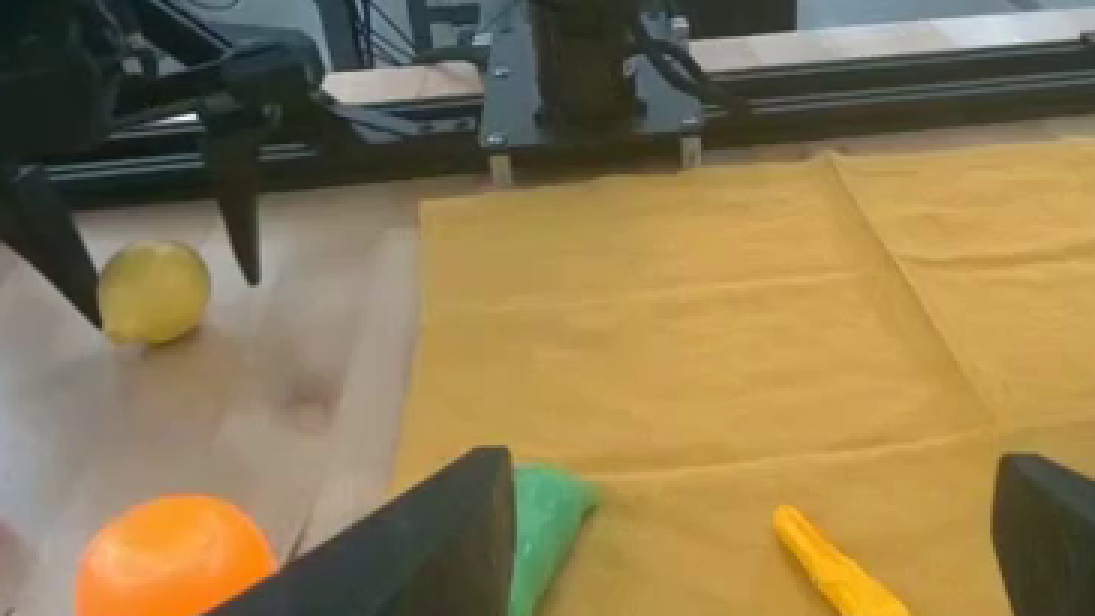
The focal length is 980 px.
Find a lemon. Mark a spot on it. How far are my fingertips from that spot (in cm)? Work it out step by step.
Where the fingertips would meet: pixel (768, 508), depth ≈ 10.9 cm
Lemon: pixel (151, 289), depth ≈ 40.8 cm
Ahead = object depth - fingertip depth = 40.8 - 10.9 = 29.9 cm
Right of the fingertips ≈ -22.9 cm
Down from the fingertips ≈ -4.0 cm
Straight-line distance = √(ahead² + right² + down²) = √(29.9² + (-22.9)² + (-4.0)²) = 37.9 cm
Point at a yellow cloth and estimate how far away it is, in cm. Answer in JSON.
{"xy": [768, 335], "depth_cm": 40.8}
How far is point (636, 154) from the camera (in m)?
0.541
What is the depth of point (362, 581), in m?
0.072
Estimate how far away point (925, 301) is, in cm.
42.1
